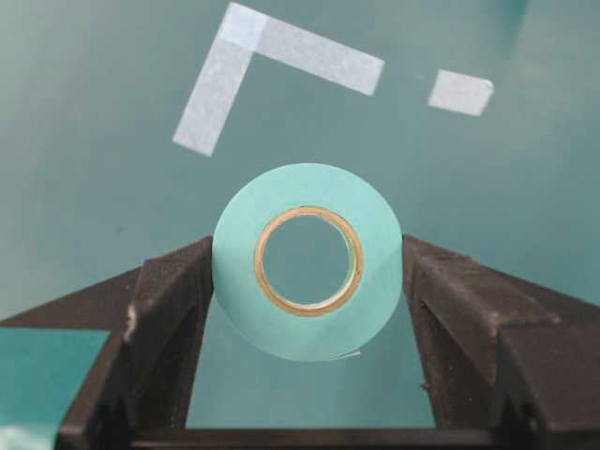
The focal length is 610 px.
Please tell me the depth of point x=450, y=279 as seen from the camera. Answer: 4.6 in
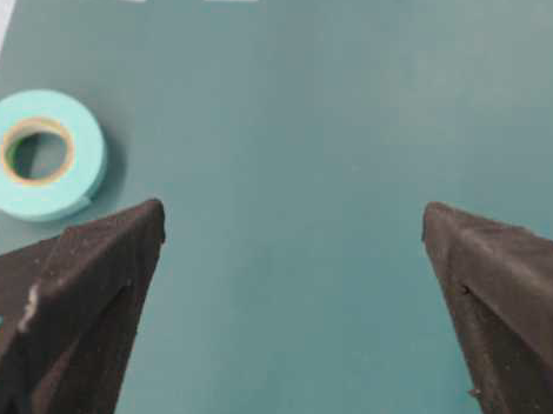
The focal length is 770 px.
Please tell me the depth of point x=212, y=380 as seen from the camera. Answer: 12.0 in
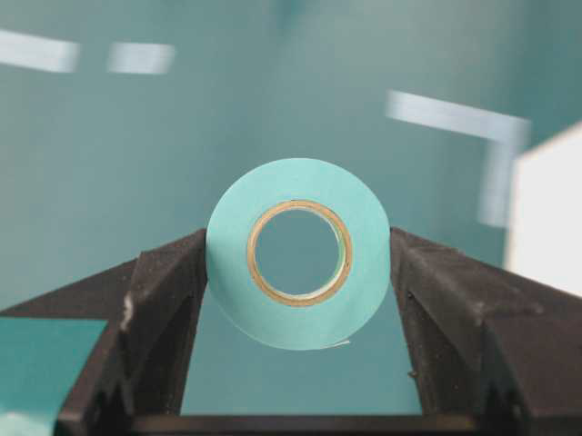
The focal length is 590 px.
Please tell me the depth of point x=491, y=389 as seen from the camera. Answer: 3.7 in
